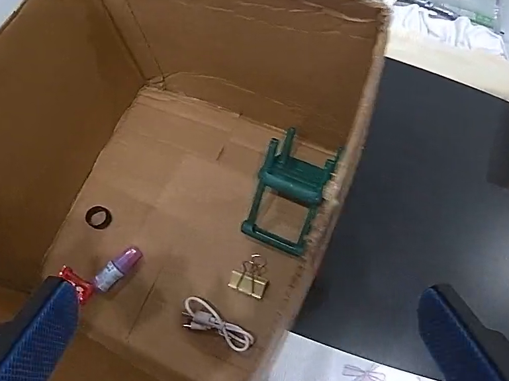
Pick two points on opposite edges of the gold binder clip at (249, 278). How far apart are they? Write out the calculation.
Actual size ≈ 4.0 cm
Opposite edges: (243, 293), (259, 254)
Size in pixels = √((259 − 243)² + (293 − 254)²) = 42 px
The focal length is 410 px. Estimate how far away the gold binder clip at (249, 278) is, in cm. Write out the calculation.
Depth = focal length × actual size / size in pixels = 410 × 4.0 / 42 = 39.0 cm
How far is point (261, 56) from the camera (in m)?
0.346
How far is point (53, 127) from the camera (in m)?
0.368
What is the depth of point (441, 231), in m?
0.381
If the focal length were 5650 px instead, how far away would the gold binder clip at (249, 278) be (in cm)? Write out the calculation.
Depth = focal length × actual size / size in pixels = 5650 × 4.0 / 42 = 538.1 cm
